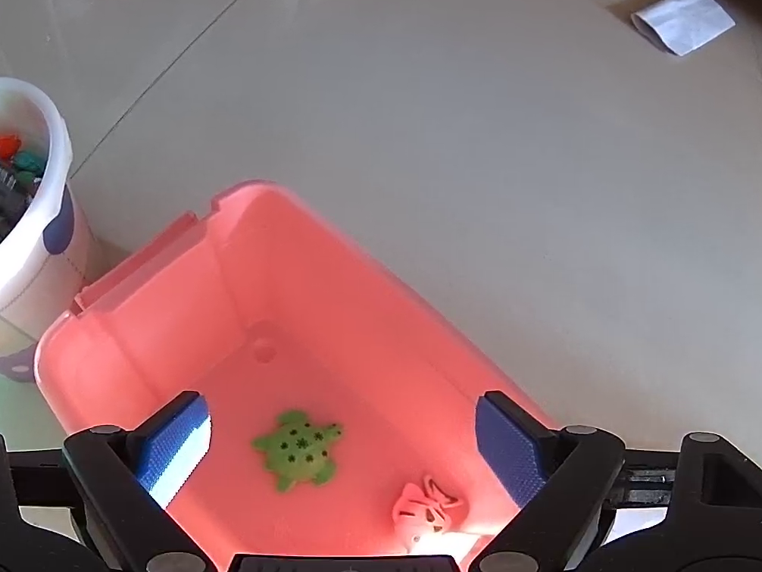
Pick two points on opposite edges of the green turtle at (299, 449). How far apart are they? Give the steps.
Real size ≈ 6.5 cm
Edges: (266, 469), (341, 426)
Apparent size = sqrt((341 - 266)^2 + (469 - 426)^2) = 86 px
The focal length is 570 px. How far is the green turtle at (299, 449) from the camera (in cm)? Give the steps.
Distance from the camera = focal length * real size / apparent size = 570 * 6.5 / 86 = 43.1 cm
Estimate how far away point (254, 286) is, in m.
0.411
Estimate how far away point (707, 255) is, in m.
0.544
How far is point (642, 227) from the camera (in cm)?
55.3
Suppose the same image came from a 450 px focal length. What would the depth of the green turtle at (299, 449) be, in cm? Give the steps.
Distance from the camera = focal length * real size / apparent size = 450 * 6.5 / 86 = 34.0 cm
